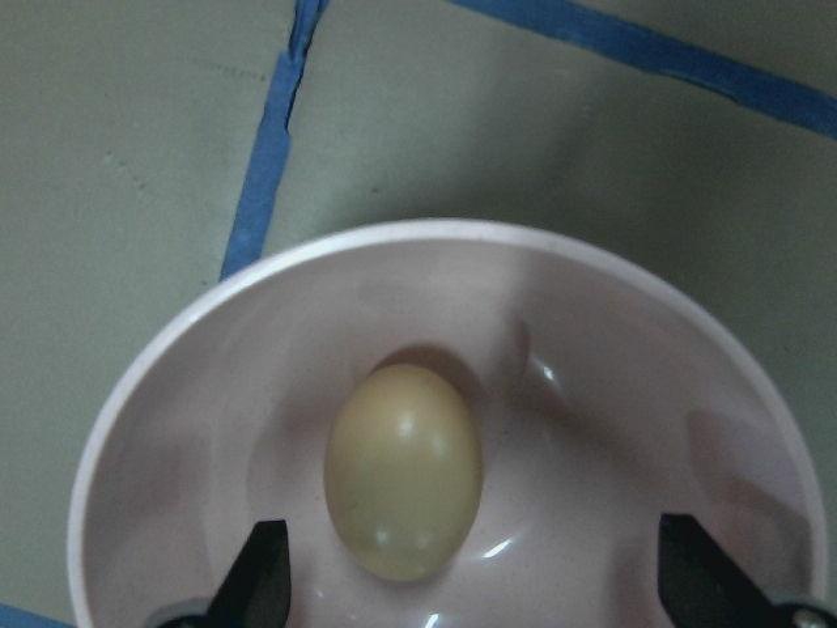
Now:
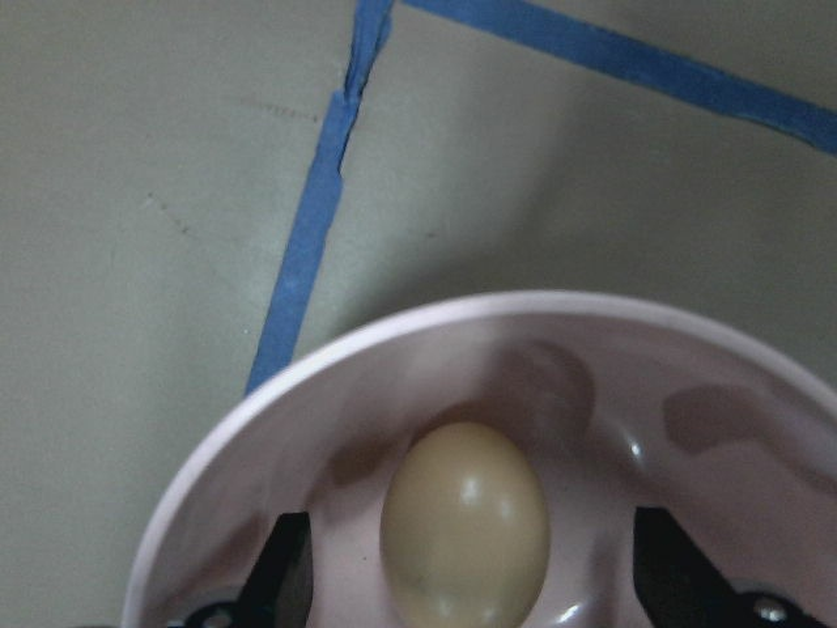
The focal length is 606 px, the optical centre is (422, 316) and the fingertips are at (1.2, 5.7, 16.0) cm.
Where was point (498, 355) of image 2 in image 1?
[437, 295]
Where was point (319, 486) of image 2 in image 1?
[270, 427]
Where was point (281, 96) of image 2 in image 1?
[231, 56]
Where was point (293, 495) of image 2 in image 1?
[243, 433]
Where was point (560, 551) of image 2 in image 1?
[491, 490]
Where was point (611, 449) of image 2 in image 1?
[543, 393]
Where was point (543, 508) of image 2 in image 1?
[476, 446]
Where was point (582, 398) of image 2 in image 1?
[518, 344]
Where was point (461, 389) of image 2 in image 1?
[404, 332]
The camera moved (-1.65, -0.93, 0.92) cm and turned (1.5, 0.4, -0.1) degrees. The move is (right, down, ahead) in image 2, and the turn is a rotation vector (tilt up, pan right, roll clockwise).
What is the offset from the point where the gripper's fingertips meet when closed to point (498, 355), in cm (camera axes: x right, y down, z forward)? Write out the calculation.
Same point in image 1: (437, 295)
Lens distortion: small
Corrected for the turn = (437, 295) rotated by (-1.5, -0.4, 0.1) degrees = (433, 311)
Parallax in x = 433 − 498 = -65 px
Pixels from centre = 433 − 422 = 11 px
Depth = (focal length × move right − pixels from centre × move ahead) ÷ parallax = (606 × (-1.65) − 11 × 0.92) ÷ (-65) = (-999.9 − 10.12) ÷ (-65) = -1010.02 ÷ (-65) = 15.5 cm
Right of the camera = (x − centre x) × depth ÷ focal length = (498 − 422) × 15.5 ÷ 606 = 1.9 cm
Down from the camera = (y − centre y) × depth ÷ focal length = (355 − 316) × 15.5 ÷ 606 = 1.0 cm
From the fingertips = (right, down, depth) − fingertips = (1.9, 1.0, 15.5) − (1.2, 5.7, 16.0) = (0.7, -4.7, -0.5) cm
Between the fingers? no
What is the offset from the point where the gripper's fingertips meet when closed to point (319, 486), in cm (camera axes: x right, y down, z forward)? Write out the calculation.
Same point in image 1: (270, 427)
Lens distortion: small
Corrected for the turn = (270, 427) rotated by (-1.5, -0.4, 0.1) degrees = (264, 443)
Parallax in x = 264 − 319 = -55 px
Pixels from centre = 264 − 422 = -158 px
Depth = (focal length × move right − pixels from centre × move ahead) ÷ parallax = (606 × (-1.65) − (-158) × 0.92) ÷ (-55) = (-999.9 − (-145.36)) ÷ (-55) = -854.54 ÷ (-55) = 15.5 cm
Right of the camera = (x − centre x) × depth ÷ focal length = (319 − 422) × 15.5 ÷ 606 = -2.6 cm
Down from the camera = (y − centre y) × depth ÷ focal length = (486 − 316) × 15.5 ÷ 606 = 4.3 cm
From the fingertips = (right, down, depth) − fingertips = (-2.6, 4.3, 15.5) − (1.2, 5.7, 16.0) = (-3.8, -1.4, -0.5) cm
Between the fingers? maybe
